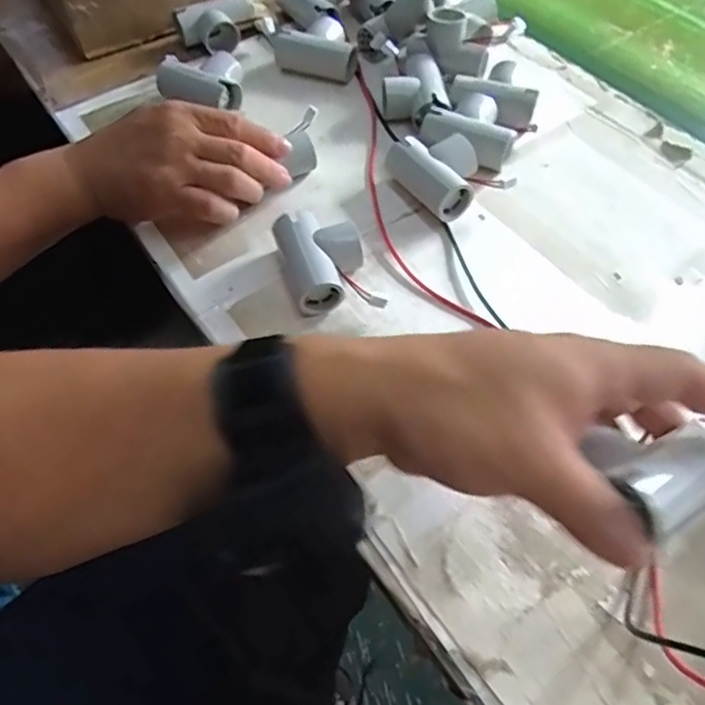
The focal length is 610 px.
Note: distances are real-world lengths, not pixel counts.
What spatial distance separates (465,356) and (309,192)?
1.042 ft

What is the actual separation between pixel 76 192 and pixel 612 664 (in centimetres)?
46.9

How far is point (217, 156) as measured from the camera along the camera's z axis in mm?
449

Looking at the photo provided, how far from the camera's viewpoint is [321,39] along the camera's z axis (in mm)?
583

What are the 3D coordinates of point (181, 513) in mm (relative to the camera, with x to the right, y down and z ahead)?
(-76, 71, 271)

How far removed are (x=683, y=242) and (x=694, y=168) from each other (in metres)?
0.089

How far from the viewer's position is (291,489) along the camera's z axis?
23.9 centimetres

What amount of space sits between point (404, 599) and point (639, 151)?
426mm

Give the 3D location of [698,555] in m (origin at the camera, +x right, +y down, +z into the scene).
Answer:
(0.190, 0.112, 0.337)

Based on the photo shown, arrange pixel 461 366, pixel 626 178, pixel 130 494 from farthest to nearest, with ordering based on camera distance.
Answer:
1. pixel 626 178
2. pixel 130 494
3. pixel 461 366

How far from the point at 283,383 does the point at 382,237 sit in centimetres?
25.9

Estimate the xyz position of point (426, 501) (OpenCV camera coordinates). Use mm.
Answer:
(43, 85, 351)

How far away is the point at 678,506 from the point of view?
24.4cm

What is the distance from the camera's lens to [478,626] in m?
0.320

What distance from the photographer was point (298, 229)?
0.438 metres

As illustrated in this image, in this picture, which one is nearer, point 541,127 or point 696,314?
point 696,314

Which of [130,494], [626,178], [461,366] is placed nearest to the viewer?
[461,366]

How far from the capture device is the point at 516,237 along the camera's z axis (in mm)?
475

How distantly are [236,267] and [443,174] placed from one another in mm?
177

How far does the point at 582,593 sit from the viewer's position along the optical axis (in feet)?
1.071

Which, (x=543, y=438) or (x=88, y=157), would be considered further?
(x=88, y=157)

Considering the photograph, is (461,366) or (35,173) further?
(35,173)

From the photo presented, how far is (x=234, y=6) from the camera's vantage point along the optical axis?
623 mm
